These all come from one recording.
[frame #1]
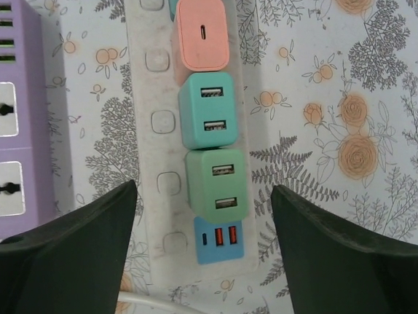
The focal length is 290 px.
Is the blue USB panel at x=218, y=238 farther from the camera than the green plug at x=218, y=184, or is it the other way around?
the blue USB panel
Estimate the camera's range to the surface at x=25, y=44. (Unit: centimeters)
17.8 centimeters
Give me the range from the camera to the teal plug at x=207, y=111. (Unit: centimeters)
15.3 centimeters
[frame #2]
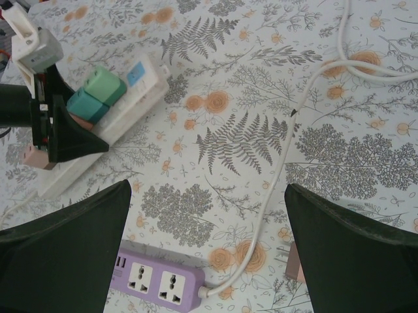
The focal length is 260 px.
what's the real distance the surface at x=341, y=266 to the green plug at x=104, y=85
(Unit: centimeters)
37.4 centimeters
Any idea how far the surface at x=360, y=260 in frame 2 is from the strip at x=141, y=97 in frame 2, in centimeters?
35.6 centimeters
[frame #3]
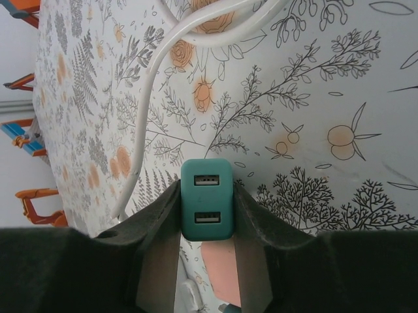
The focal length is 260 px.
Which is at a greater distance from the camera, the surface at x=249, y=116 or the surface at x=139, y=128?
the surface at x=139, y=128
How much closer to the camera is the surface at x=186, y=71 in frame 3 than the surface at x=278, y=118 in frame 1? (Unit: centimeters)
6.3 centimeters
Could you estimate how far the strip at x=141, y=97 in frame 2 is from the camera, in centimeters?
37.8 centimeters
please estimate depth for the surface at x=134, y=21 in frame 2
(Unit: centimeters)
55.5 centimeters
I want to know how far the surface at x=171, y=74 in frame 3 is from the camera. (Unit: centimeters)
19.3 centimeters
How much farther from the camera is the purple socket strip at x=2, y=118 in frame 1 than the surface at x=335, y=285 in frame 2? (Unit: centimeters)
8.5 centimeters
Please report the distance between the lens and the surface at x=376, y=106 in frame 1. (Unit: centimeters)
25.8 centimeters
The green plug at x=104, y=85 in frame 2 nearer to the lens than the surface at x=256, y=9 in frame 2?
yes
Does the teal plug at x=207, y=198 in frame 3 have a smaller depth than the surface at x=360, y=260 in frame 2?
no
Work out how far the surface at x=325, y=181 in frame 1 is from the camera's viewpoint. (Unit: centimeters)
25.0 centimeters
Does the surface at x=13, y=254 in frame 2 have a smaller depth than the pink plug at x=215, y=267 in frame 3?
yes
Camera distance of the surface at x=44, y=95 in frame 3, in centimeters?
61.9 centimeters
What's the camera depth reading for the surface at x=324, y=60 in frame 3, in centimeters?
10.6 centimeters
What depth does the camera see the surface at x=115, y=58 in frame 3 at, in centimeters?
26.4 centimeters
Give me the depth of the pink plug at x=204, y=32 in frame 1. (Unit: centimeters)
15.7 centimeters
